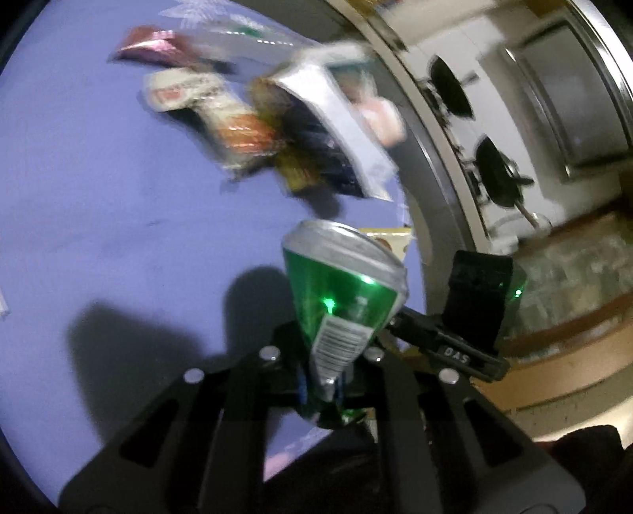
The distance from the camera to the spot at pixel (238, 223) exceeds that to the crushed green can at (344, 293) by eight centimetres.
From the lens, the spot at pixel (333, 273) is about nine centimetres away.
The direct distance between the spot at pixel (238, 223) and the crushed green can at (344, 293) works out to eleven centimetres.
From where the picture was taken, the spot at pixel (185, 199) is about fourteen centimetres away.
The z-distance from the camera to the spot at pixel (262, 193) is nineteen centimetres.
